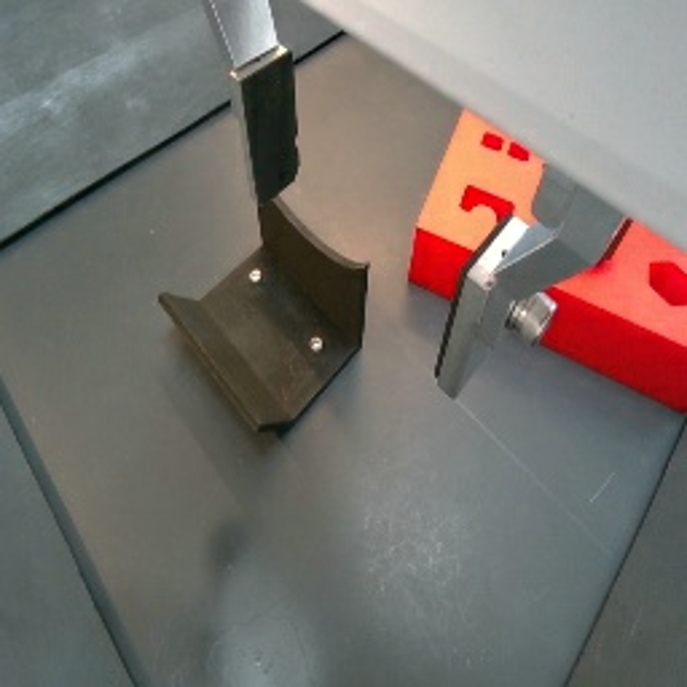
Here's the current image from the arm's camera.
| depth to the surface at column 165, row 607 | 25.9 centimeters |
| estimated depth of the surface at column 457, row 309 | 11.6 centimeters |
| the surface at column 650, row 661 depth from viewpoint | 22.1 centimeters |
| the surface at column 546, row 556 distance from lens | 27.3 centimeters |
| farther item, the surface at column 623, row 414 vs the surface at column 221, row 197 | the surface at column 221, row 197 |
| depth to the surface at column 49, row 658 | 21.9 centimeters |
| est. distance the surface at column 623, row 414 to the surface at column 546, row 556 | 11.5 centimeters |
